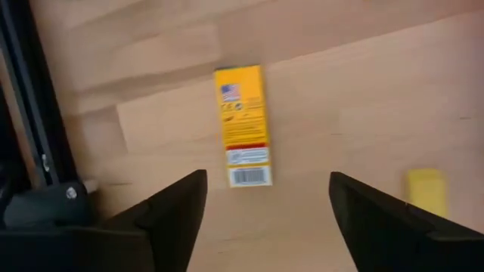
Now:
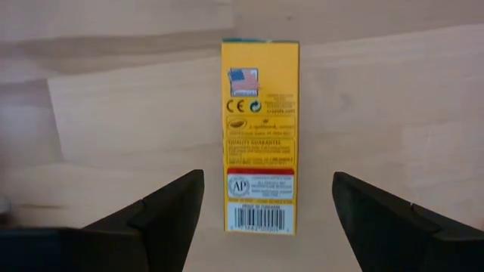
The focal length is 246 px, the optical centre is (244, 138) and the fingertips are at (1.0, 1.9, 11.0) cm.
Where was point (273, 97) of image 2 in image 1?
[248, 100]
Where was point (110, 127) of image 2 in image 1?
[154, 129]
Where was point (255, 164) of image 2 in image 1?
[242, 142]
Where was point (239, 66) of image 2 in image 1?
[226, 83]
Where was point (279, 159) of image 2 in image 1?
[257, 137]
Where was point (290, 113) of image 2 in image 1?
[260, 108]
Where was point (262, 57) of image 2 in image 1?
[238, 77]
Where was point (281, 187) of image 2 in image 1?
[260, 155]
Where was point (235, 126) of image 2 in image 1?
[228, 120]
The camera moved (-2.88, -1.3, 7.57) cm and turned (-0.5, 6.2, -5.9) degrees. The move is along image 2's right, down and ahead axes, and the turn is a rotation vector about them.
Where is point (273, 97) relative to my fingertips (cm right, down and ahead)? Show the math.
Same point in image 1: (248, 100)
Lens distortion: small
With the camera's turn undone = (248, 100) rotated by (0.5, -6.2, 5.9) degrees = (225, 97)
Disparity in x = 225 - 273 = -48 px
Pixels from centre = 225 - 244 = -19 px
Depth = (focal length × move right - pixels from centre × move ahead) / disparity = (246 × (-2.88) - (-19) × 7.57) / (-48) = (-708.48 - (-143.83)) / (-48) = -564.65 / (-48) = 11.8 cm
Right of the camera = (x - centre x) × depth / focal length = (273 - 244) × 11.8 / 246 = 1.4 cm
Down from the camera = (y - centre y) × depth / focal length = (97 - 138) × 11.8 / 246 = -2.0 cm
From the fingertips = (right, down, depth) - fingertips = (1.4, -2.0, 11.8) - (1.0, 1.9, 11.0) = (0.4, -3.9, 0.8) cm
Between the fingers? no
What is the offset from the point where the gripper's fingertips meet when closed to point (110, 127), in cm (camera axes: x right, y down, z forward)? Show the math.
Same point in image 1: (154, 129)
Lens distortion: small
With the camera's turn undone = (154, 129) rotated by (0.5, -6.2, 5.9) degrees = (124, 115)
Disparity in x = 124 - 110 = 14 px
Pixels from centre = 124 - 244 = -120 px
Depth = (focal length × move right - pixels from centre × move ahead) / disparity = (246 × (-2.88) - (-120) × 7.57) / 14 = (-708.48 - (-908.4)) / 14 = 199.92 / 14 = 14.3 cm
Right of the camera = (x - centre x) × depth / focal length = (110 - 244) × 14.3 / 246 = -7.8 cm
Down from the camera = (y - centre y) × depth / focal length = (127 - 138) × 14.3 / 246 = -0.6 cm
From the fingertips = (right, down, depth) - fingertips = (-7.8, -0.6, 14.3) - (1.0, 1.9, 11.0) = (-8.8, -2.5, 3.3) cm
Between the fingers? no
